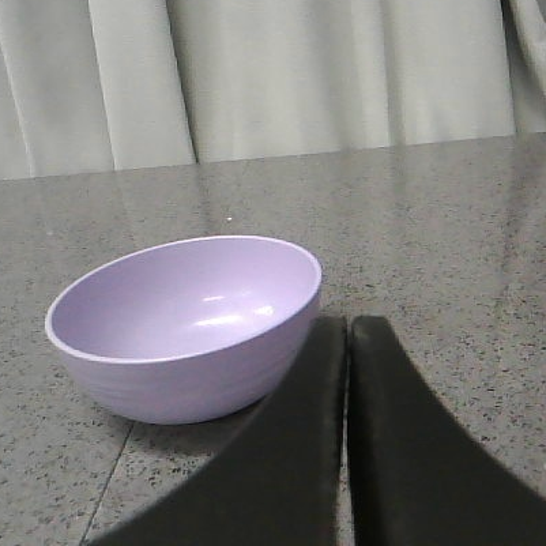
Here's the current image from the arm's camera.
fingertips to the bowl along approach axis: 9 in.
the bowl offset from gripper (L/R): 4 in left.
